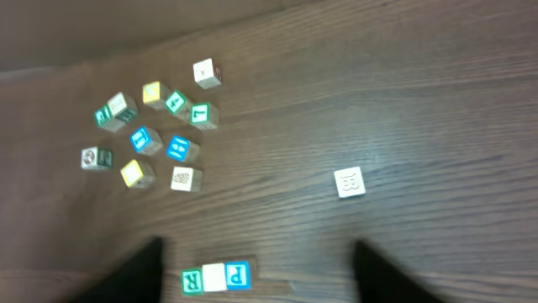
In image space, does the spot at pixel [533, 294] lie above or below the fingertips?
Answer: Below
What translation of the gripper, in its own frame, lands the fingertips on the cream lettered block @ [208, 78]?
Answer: Left 0.088 m / up 0.001 m / forward 0.333 m
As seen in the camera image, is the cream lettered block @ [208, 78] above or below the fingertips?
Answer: Above
